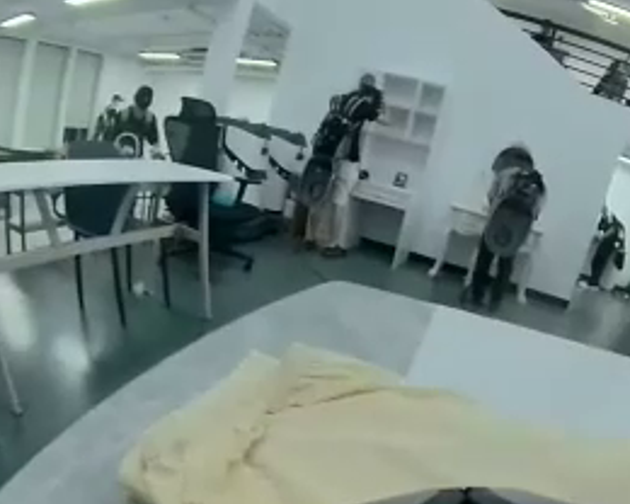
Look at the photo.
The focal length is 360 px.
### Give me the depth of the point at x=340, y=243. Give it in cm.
377 cm.

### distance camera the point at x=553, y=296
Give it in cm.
338 cm.

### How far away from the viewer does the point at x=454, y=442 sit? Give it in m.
0.27 m.

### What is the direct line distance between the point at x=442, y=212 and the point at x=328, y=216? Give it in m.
1.22 m.

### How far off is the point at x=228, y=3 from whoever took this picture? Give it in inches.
150 in.

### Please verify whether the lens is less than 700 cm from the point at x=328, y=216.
Yes.

